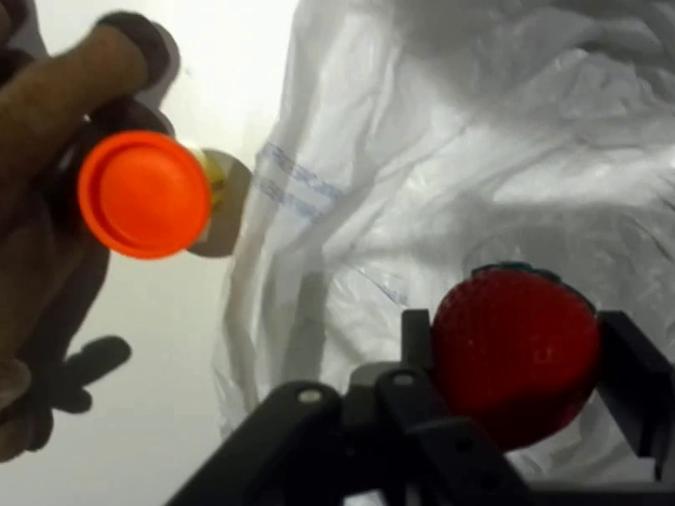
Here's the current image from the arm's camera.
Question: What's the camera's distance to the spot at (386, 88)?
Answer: around 27.2 cm

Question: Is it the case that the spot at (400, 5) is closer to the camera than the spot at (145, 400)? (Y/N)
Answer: Y

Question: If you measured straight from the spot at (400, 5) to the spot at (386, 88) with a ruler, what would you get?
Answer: around 3.4 cm

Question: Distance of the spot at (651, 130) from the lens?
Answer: around 28.0 cm

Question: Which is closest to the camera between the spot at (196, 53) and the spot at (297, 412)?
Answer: the spot at (297, 412)

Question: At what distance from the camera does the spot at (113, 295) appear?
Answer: around 32.9 cm

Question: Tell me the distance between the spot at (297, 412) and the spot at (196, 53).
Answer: around 23.0 cm

